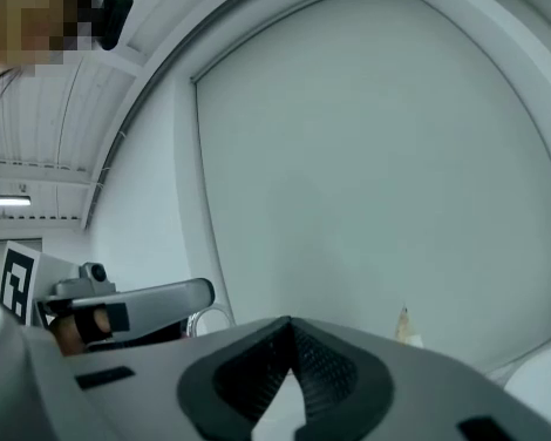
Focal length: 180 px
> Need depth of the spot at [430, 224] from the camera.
around 0.412 metres
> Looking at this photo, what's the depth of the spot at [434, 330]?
around 0.366 metres
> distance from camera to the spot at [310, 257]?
around 0.602 metres
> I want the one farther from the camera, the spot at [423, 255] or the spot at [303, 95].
the spot at [303, 95]
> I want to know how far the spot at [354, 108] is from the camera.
around 0.550 metres
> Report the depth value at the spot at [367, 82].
around 0.526 metres
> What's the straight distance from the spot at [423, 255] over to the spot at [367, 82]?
around 0.656 metres
